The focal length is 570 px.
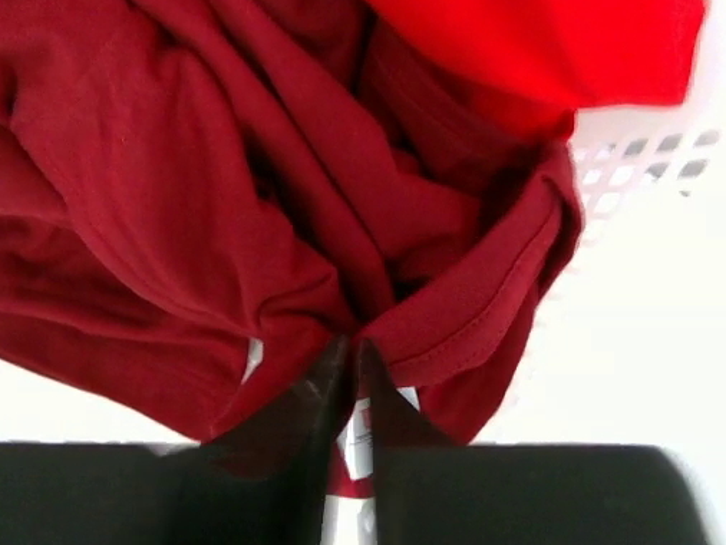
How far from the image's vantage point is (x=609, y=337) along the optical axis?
251 mm

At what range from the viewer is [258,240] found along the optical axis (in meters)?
0.15

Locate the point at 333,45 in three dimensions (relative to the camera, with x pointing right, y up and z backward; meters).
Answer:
(-0.009, 0.068, -0.169)

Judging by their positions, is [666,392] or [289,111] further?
[666,392]

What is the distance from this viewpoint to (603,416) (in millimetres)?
249

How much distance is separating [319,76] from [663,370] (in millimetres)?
203

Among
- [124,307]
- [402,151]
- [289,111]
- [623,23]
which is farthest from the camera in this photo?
[124,307]

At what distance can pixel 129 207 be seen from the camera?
15.0 cm

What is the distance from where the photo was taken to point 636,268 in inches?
9.98

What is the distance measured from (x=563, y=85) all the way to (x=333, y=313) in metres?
0.09

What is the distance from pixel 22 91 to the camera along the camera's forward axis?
150 mm

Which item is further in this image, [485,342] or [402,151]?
[402,151]

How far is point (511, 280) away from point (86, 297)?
0.497 ft

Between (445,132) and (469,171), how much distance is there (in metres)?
0.01

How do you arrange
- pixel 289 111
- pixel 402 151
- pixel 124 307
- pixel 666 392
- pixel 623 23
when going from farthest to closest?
pixel 666 392 > pixel 124 307 > pixel 402 151 > pixel 289 111 > pixel 623 23

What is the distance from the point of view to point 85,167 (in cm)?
15.1

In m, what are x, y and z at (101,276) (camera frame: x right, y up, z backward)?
(-0.096, -0.001, -0.208)

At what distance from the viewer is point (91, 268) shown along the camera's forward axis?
20.8 cm

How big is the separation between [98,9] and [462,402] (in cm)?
14.9

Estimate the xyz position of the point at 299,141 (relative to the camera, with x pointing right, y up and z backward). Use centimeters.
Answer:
(-1.8, 3.8, -16.2)

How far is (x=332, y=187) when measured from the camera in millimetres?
165

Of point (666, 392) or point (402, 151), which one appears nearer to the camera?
point (402, 151)

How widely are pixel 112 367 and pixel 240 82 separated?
12.0 cm
